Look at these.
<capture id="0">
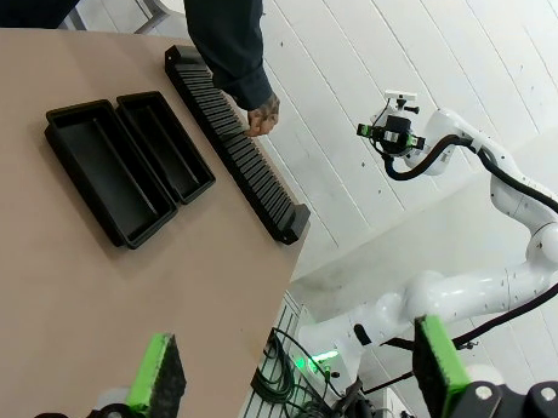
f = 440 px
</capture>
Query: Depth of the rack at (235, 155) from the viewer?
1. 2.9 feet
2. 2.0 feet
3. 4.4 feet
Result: 1. 2.9 feet
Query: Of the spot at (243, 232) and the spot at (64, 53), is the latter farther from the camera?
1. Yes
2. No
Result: 2. No
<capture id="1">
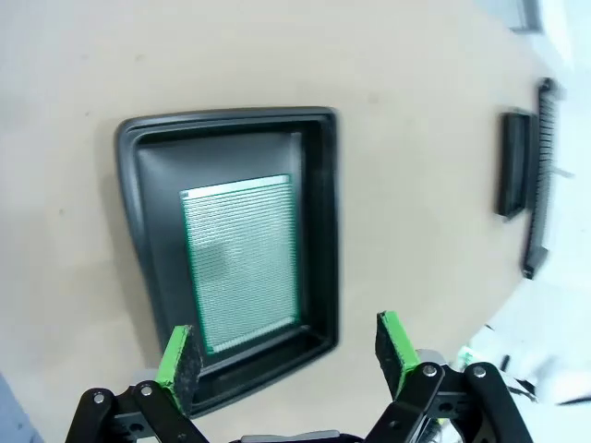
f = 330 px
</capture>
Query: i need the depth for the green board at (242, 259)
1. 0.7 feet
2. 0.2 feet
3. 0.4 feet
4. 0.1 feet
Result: 1. 0.7 feet
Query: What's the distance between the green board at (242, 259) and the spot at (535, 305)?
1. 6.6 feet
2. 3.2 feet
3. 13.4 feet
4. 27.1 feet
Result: 1. 6.6 feet
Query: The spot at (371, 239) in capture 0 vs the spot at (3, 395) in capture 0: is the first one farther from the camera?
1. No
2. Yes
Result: 2. Yes
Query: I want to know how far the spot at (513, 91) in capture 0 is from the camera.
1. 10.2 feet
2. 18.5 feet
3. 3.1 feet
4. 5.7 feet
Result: 4. 5.7 feet
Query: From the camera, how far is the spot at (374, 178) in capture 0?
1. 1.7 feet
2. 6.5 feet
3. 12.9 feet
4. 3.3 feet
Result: 2. 6.5 feet
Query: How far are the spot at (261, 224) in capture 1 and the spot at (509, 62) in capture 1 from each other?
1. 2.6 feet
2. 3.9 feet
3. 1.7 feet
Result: 3. 1.7 feet
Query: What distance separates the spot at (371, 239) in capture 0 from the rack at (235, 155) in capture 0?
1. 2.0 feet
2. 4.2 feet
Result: 2. 4.2 feet
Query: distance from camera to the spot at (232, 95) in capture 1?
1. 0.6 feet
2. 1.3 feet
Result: 1. 0.6 feet
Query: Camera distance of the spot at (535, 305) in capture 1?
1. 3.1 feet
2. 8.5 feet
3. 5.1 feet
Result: 3. 5.1 feet
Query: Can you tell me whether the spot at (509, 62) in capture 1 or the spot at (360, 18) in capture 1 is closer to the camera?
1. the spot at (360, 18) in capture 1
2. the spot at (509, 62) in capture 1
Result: 1. the spot at (360, 18) in capture 1
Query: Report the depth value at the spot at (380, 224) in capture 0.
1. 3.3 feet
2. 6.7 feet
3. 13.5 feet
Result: 2. 6.7 feet
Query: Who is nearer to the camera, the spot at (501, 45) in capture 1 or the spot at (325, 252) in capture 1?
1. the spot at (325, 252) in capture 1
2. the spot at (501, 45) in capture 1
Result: 1. the spot at (325, 252) in capture 1
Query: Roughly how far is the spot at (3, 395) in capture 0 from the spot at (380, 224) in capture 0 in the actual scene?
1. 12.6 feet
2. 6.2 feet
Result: 2. 6.2 feet
